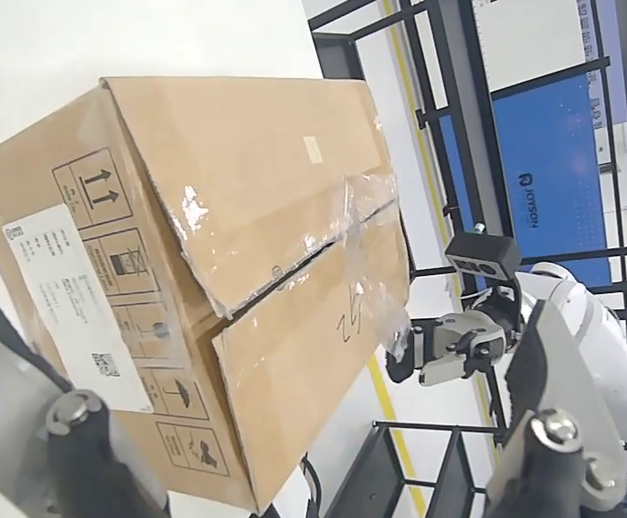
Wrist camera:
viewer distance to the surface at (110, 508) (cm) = 6.5
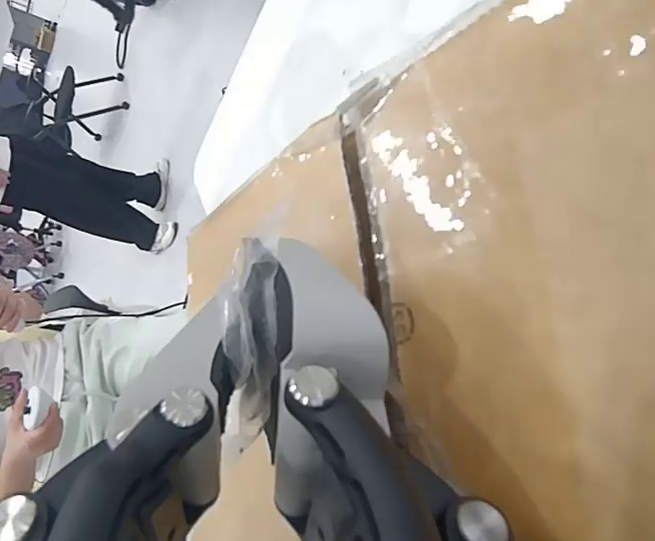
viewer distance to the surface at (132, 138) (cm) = 278.3
